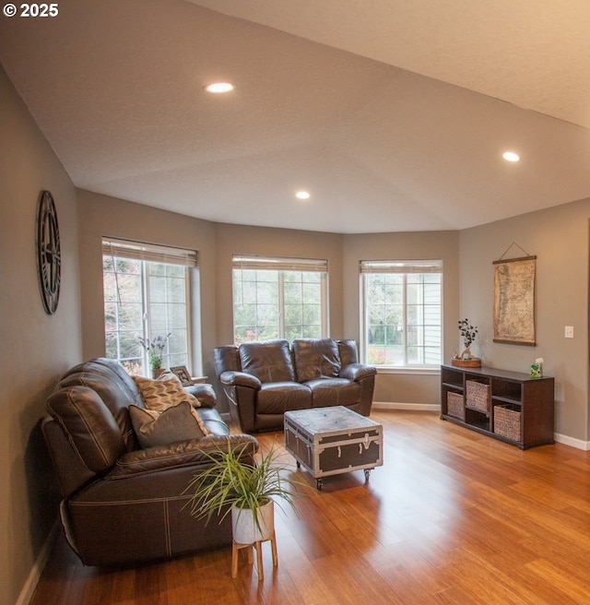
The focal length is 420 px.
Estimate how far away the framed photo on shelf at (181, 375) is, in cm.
438.3
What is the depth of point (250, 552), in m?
2.09
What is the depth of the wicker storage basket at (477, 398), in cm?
440.2
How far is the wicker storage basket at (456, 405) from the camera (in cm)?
474.6
